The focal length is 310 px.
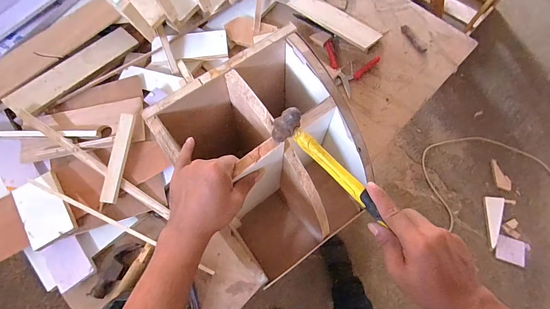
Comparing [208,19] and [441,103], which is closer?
[208,19]

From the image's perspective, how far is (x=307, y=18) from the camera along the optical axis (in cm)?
88.7

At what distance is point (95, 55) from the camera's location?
0.804 meters

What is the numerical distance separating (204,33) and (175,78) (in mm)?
159

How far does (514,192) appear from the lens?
4.831 ft

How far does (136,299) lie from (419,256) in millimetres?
306

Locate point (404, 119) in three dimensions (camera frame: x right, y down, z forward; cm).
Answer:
(34.0, -9.3, 81.1)

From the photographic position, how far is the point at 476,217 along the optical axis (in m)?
1.439

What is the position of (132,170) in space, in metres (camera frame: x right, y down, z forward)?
(-0.320, 0.036, 0.689)

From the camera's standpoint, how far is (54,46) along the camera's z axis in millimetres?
785

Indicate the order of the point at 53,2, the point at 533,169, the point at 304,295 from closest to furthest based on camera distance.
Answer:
1. the point at 53,2
2. the point at 304,295
3. the point at 533,169

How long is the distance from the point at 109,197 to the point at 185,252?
397mm

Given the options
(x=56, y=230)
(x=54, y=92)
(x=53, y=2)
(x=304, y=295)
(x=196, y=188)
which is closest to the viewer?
(x=196, y=188)

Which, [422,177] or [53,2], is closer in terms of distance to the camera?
[53,2]

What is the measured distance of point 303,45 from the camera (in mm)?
502

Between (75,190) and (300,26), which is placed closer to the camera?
(75,190)

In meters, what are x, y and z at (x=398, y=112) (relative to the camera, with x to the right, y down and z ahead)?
(0.324, -0.111, 0.808)

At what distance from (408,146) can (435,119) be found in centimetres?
23.9

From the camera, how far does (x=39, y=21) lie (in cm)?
79.6

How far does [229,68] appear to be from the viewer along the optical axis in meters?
0.489

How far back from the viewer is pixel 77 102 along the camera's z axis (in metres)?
0.757

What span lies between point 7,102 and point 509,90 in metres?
2.111

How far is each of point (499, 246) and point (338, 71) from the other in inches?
47.00
